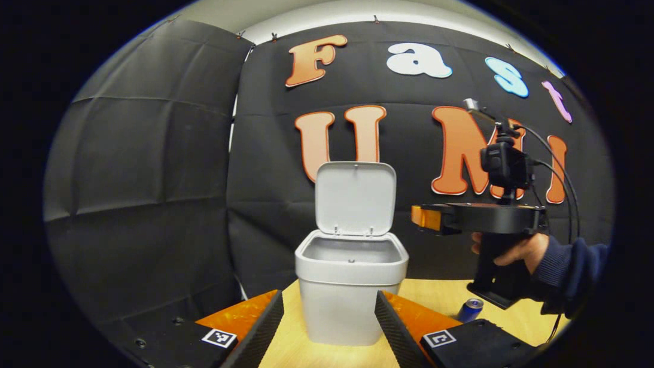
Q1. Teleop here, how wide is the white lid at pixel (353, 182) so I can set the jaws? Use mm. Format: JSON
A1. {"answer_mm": 229}

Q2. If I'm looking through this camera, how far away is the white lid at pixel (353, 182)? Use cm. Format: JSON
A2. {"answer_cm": 52.7}

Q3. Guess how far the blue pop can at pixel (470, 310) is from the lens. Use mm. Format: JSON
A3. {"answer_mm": 361}

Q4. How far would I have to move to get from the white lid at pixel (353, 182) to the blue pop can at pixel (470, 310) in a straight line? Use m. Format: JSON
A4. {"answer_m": 0.574}

